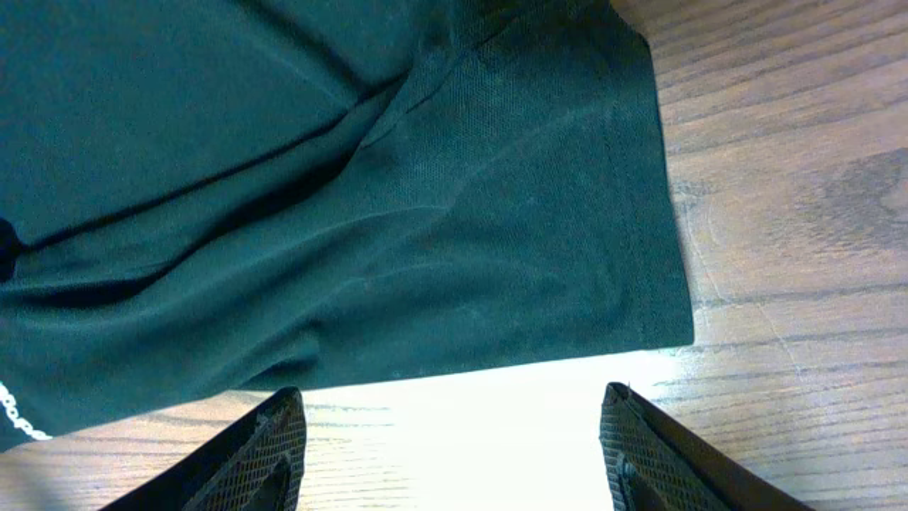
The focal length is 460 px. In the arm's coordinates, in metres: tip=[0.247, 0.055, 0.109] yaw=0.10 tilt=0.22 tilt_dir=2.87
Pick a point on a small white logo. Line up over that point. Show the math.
Small white logo: pixel (30, 427)
Going straight down, the gripper lands at: (507, 241)
Gap right in the image ≈ -0.327 m
Gap up in the image ≈ -0.162 m
Image right, in the arm's axes = (cos(yaw), sin(yaw)) = (cos(0.10), sin(0.10)) = (0.995, 0.100)
Image up, in the arm's axes = (-sin(yaw), cos(yaw)) = (-0.100, 0.995)
Move = gap right × image right + gap up × image up = -0.327 × (0.995, 0.100) + (-0.162) × (-0.100, 0.995) = (-0.309, -0.194) m
New position = tip + move = (0.247, 0.055) + (-0.309, -0.194) = (-0.062, -0.139) m
Length of the move = √((-0.309)² + (-0.194)²) = 0.365 m
Lined up before moving (within 0.02 m)? 0.365 ≥ 0.02, so no
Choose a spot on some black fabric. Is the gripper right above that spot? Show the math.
Black fabric: pixel (335, 193)
Going straight down, the gripper lands at: (507, 241)
Gap right in the image ≈ -0.081 m
Gap up in the image ≈ 0.018 m
Image right, in the arm's axes = (cos(yaw), sin(yaw)) = (cos(0.10), sin(0.10)) = (0.995, 0.100)
Image up, in the arm's axes = (-sin(yaw), cos(yaw)) = (-0.100, 0.995)
Move = gap right × image right + gap up × image up = -0.081 × (0.995, 0.100) + 0.018 × (-0.100, 0.995) = (-0.082, 0.010) m
New position = tip + move = (0.247, 0.055) + (-0.082, 0.010) = (0.165, 0.065) m
Length of the move = √((-0.082)² + 0.010²) = 0.083 m
Lined up (within 0.02 m)? 0.083 ≥ 0.02, so no
